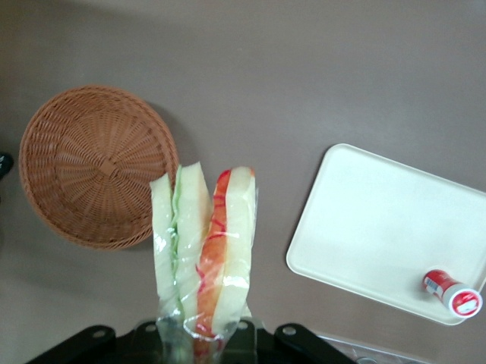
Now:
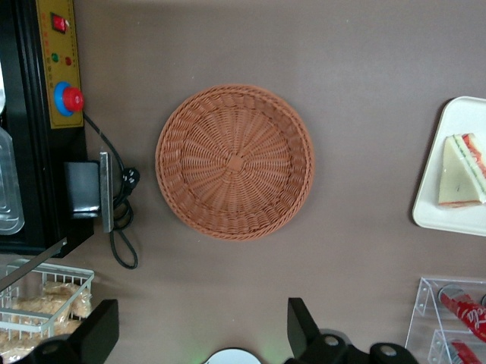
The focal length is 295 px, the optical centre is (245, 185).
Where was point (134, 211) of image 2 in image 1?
[2, 199]
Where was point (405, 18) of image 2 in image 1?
[296, 57]
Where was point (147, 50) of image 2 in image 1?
[42, 40]
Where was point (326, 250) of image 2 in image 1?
hidden
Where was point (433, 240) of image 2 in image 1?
[307, 289]
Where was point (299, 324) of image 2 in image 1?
on the gripper
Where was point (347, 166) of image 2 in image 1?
hidden
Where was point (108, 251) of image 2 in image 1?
out of view
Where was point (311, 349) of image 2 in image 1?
on the gripper
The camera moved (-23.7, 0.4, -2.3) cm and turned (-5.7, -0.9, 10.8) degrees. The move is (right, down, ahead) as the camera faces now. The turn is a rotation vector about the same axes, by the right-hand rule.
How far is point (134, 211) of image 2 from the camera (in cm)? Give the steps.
Match in image 1: (2, 199)
Lens distortion: small
Without the rotation = (2, 199) rotated by (5.7, 0.9, -10.8) degrees = (15, 214)
Parallax in x = 15 - 134 = -119 px
Pixels from centre = 15 - 245 = -230 px
Depth = (focal length * move right - pixels from centre * move ahead) / parallax = (295 * (-23.7) - (-230) * (-2.3)) / (-119) = (-6991.5 - 529) / (-119) = -7520.5 / (-119) = 63.2 cm
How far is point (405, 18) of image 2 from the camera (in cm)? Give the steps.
Match in image 1: (296, 57)
Lens distortion: small
Without the rotation = (296, 57) rotated by (5.7, 0.9, -10.8) degrees = (274, 12)
Parallax in x = 274 - 405 = -131 px
Pixels from centre = 274 - 245 = 29 px
Depth = (focal length * move right - pixels from centre * move ahead) / parallax = (295 * (-23.7) - 29 * (-2.3)) / (-131) = (-6991.5 - (-66.7)) / (-131) = -6924.8 / (-131) = 52.9 cm
